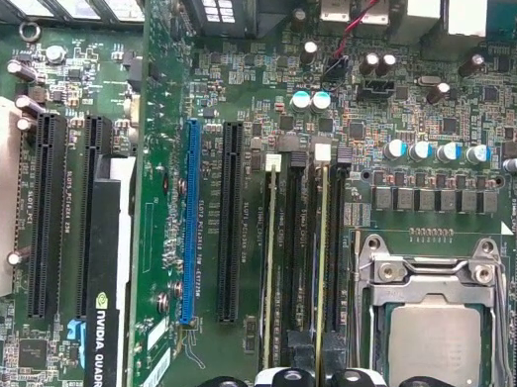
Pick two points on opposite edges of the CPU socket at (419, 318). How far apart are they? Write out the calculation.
True size ≈ 7.5 cm
Edge pixels: (353, 315), (506, 322)
Size in the image = √((506 - 353)² + (322 - 315)²) = 153 px
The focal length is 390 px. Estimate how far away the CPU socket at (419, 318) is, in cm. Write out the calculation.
Depth = focal length · true size / size in the image = 390 · 7.5 / 153 = 19.1 cm
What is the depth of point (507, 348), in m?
0.19
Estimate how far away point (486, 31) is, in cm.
19.2
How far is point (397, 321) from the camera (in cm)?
18.0
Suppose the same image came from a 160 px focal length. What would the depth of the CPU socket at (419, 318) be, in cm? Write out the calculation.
Depth = focal length · true size / size in the image = 160 · 7.5 / 153 = 7.8 cm
